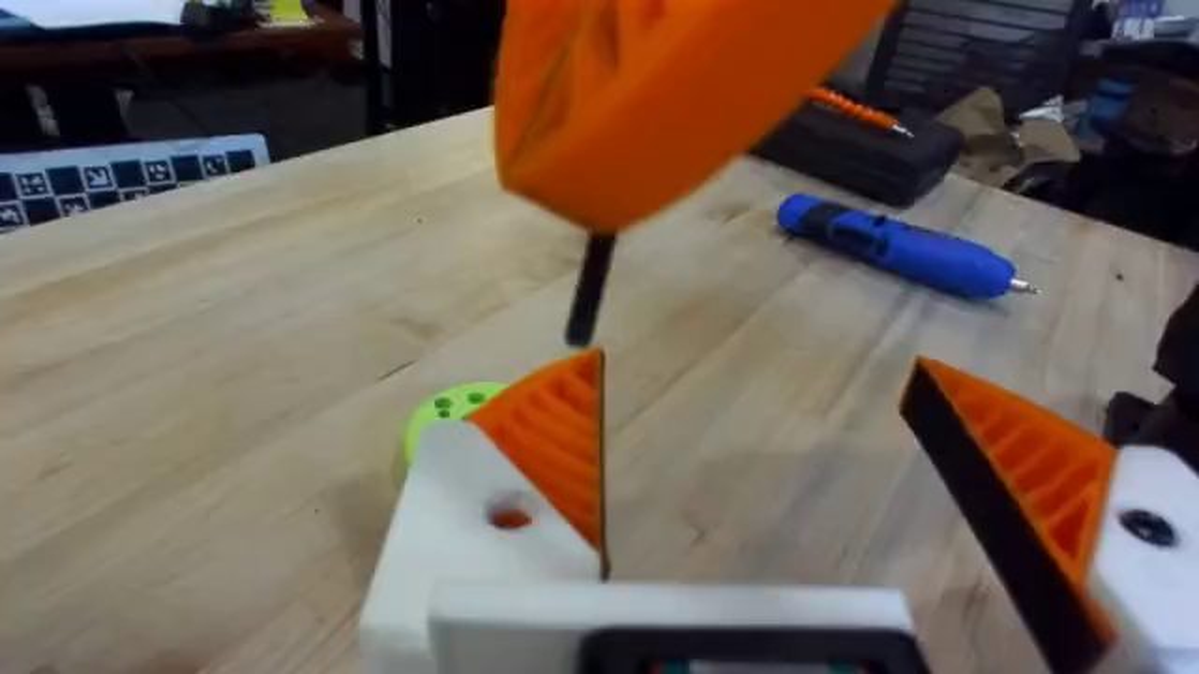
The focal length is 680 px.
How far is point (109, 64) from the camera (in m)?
1.223
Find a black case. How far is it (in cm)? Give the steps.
Position in the image: (875, 161)
Opposite edges: (852, 190), (861, 121)
Size in the image = √((861 - 852)² + (190 - 121)²) = 70 px
Physical size ≈ 7.7 cm
Depth = focal length · physical size / size in the image = 680 · 7.7 / 70 = 74.8 cm
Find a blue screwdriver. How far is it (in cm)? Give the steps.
Position in the image: (933, 259)
Opposite edges: (778, 212), (1038, 290)
Size in the image = √((1038 - 778)² + (290 - 212)²) = 271 px
Physical size ≈ 23.4 cm
Depth = focal length · physical size / size in the image = 680 · 23.4 / 271 = 58.7 cm
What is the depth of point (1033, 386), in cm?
50.7
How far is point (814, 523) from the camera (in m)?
0.373
